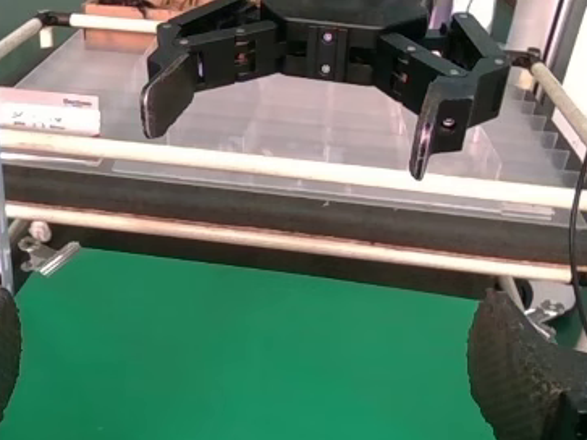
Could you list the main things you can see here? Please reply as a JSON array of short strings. ["black robotic gripper", "green flat surface", "pale horizontal rods", "metal clips", "white and pink box", "black cable"]
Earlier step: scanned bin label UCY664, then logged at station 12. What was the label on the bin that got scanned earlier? It was UCY664.
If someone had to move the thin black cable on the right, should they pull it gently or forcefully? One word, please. Gently
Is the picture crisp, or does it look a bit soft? It looks a bit soft, with little fine detail.
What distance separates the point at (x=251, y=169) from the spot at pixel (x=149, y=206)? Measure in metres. 0.181 m
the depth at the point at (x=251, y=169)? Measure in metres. 1.073 m
